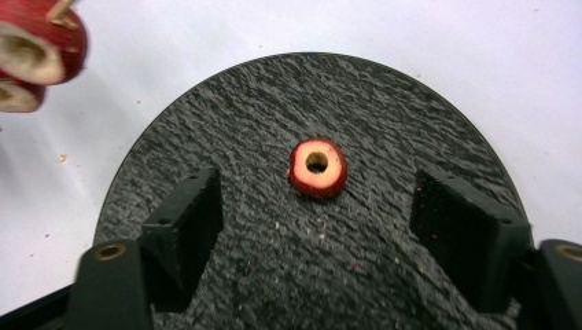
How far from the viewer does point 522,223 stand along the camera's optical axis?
0.07 m

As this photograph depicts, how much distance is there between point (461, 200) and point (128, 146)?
0.634ft

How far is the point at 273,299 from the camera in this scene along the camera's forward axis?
0.15 metres

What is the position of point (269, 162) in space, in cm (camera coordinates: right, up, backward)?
(-1.2, 0.1, -16.9)

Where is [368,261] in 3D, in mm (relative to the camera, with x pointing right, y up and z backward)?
(39, -48, -147)

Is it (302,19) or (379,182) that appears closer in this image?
(379,182)

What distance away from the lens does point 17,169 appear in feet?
0.66

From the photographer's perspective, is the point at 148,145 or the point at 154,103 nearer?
the point at 148,145

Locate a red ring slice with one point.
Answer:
[316, 167]

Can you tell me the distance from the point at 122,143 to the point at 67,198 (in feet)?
0.16

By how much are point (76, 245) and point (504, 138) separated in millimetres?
258

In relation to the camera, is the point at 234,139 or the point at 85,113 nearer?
the point at 234,139

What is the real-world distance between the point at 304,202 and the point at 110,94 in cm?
16.1

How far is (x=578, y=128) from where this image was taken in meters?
0.17

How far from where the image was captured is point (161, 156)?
169mm

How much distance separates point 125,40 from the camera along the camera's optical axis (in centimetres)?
22.6

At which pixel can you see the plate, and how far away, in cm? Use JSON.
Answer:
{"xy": [227, 138], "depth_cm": 17.3}

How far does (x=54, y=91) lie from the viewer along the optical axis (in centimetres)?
21.8

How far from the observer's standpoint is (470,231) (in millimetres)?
74
